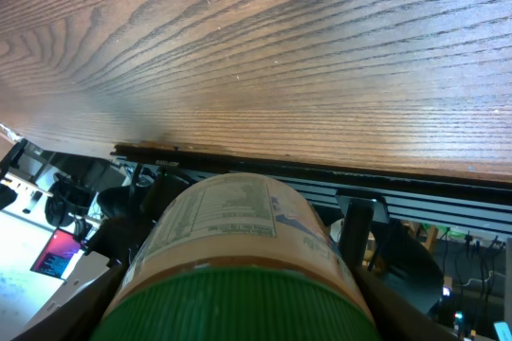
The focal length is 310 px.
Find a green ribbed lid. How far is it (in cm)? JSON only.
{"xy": [220, 303], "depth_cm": 6.0}
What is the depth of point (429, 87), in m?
0.179
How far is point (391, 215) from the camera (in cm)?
29.9
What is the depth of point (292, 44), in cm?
19.1
